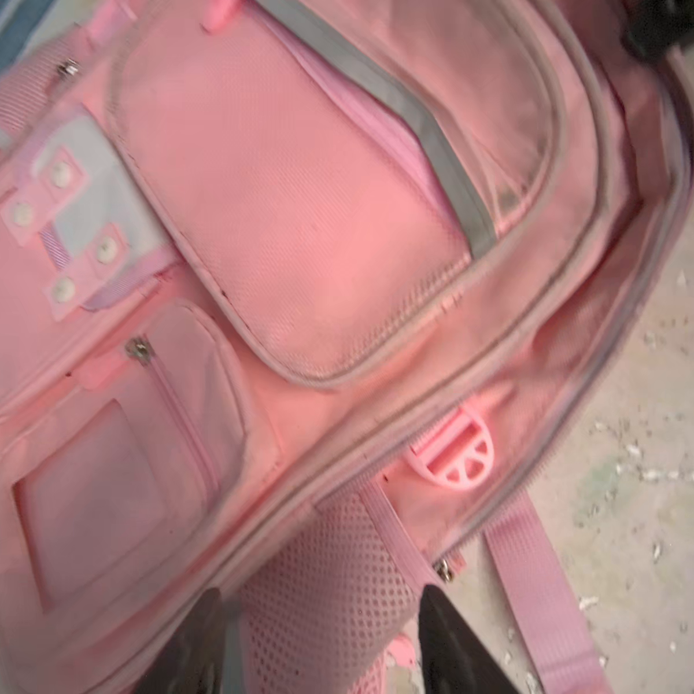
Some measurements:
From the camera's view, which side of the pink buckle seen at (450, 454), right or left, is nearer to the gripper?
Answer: left
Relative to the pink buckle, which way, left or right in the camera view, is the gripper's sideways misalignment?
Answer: left
